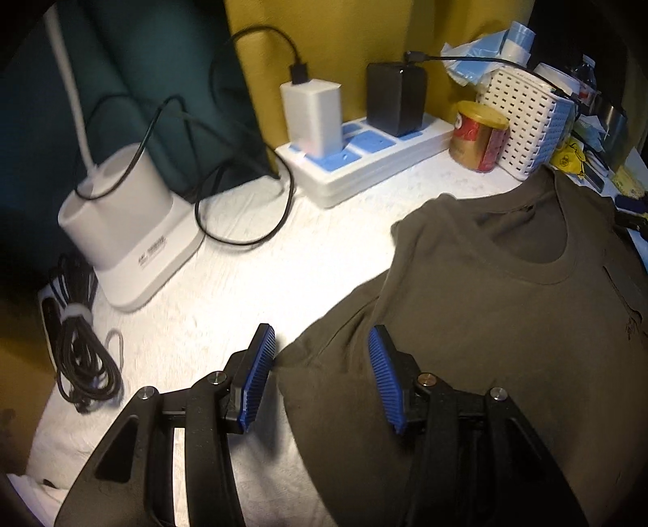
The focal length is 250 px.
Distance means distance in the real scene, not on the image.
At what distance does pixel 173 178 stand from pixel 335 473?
0.243 meters

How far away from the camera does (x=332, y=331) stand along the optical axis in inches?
5.04

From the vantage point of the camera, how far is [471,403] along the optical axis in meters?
0.064

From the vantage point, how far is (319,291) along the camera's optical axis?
0.147 metres

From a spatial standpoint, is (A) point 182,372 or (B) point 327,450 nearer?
(B) point 327,450

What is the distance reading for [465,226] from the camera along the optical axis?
6.02 inches

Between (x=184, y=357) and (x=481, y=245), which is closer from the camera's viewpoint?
(x=184, y=357)

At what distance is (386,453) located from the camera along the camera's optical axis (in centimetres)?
8.9

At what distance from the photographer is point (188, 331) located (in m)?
0.134

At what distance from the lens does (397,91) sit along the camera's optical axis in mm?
159

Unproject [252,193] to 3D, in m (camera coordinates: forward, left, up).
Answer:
(0.199, 0.059, 0.063)

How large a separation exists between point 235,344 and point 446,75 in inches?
12.28

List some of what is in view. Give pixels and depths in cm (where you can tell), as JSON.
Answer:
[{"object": "white counter", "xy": [252, 283], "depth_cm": 15.1}, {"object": "white power strip", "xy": [364, 158], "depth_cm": 17.7}, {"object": "bundled black cable", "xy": [81, 356]}, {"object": "dark olive T-shirt", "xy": [506, 324], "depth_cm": 11.9}, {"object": "black adapter", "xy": [394, 96], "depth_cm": 16.5}, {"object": "white charger", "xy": [312, 117], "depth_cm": 15.1}]

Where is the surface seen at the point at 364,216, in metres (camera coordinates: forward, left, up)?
(0.179, -0.031, 0.038)

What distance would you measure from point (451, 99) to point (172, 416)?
0.347 meters

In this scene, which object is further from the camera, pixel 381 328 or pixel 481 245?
pixel 481 245

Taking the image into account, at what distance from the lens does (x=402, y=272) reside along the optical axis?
0.141 metres

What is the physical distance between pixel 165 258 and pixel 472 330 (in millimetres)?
204
